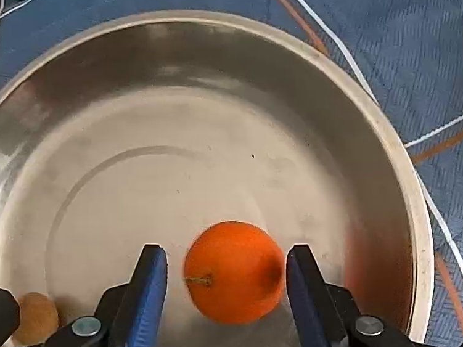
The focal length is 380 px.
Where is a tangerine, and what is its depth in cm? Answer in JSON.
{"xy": [233, 264], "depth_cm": 11.4}
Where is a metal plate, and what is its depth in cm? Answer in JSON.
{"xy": [155, 128], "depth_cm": 18.4}
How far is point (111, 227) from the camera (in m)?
0.172
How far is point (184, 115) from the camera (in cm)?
18.3
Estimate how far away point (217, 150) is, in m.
0.175
